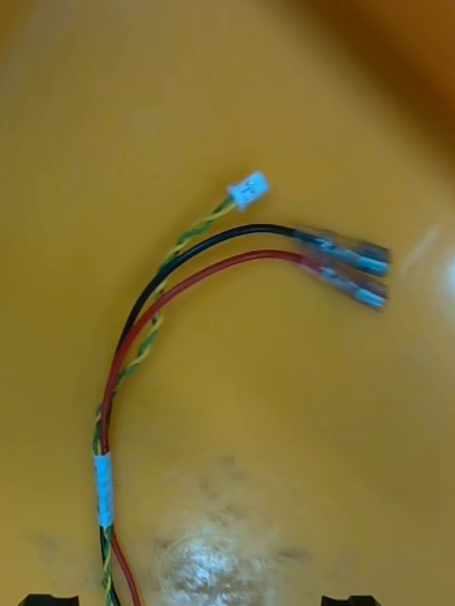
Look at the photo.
Input: Depth reading at the surface at (96,458)?
Options: 1.2 in | 2.5 in | 5.6 in | 12.2 in
Output: 5.6 in
Input: Compute the norm of the vector from the surface at (41,258) to the surface at (272,154).
Options: 5.1 in | 2.3 in
Output: 2.3 in
Input: From the camera's point of view, is the surface at (146,204) more than 3 in away?
Options: Yes | No
Output: Yes
Input: Can you tell me which is farther away, the surface at (392,462) or the surface at (272,154)?
Options: the surface at (392,462) | the surface at (272,154)
Output: the surface at (392,462)
Input: What's the range from the camera to the surface at (41,258)?
Options: 3.1 in | 5.1 in
Output: 5.1 in
Input: The surface at (58,428) — depth?
Options: 5.6 in | 9.3 in
Output: 5.6 in
Input: Say how far the surface at (416,294) is from the surface at (58,428).
Options: 5.5 in | 3.9 in
Output: 3.9 in
